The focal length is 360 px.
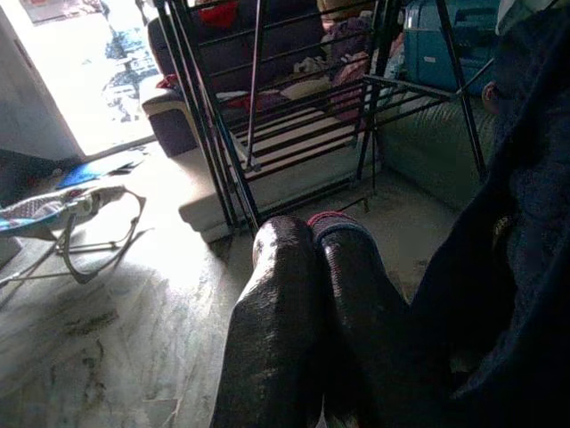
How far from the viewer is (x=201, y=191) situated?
1236 mm

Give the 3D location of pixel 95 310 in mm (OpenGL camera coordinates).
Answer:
(-624, -316, -1179)

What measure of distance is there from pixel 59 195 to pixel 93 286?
492mm

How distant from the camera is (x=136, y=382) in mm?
930

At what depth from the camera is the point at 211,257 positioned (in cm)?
125.2

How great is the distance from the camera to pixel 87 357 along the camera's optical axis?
3.391 ft

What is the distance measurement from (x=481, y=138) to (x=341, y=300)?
2.895 ft

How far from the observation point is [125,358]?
996 millimetres

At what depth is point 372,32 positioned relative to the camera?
0.894 metres

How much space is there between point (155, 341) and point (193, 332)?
11.3 cm

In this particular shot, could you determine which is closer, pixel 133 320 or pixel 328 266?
pixel 328 266

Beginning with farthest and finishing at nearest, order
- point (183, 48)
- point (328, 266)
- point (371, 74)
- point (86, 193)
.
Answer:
1. point (86, 193)
2. point (371, 74)
3. point (183, 48)
4. point (328, 266)

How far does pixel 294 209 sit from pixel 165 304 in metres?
0.523

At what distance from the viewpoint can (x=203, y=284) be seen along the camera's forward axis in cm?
115.2

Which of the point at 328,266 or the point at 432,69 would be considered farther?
the point at 432,69

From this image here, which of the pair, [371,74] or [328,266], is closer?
[328,266]

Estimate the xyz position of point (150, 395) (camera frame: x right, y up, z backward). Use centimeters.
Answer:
(-33.5, -44.9, -89.2)

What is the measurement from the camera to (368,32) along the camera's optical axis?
906 mm

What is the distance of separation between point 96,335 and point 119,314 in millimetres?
86

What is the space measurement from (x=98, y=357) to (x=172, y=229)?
55.1cm

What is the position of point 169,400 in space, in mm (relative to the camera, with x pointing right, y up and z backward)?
(-281, -449, -867)

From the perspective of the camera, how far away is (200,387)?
877mm

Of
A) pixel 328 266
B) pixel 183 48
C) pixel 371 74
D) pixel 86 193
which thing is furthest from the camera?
pixel 86 193
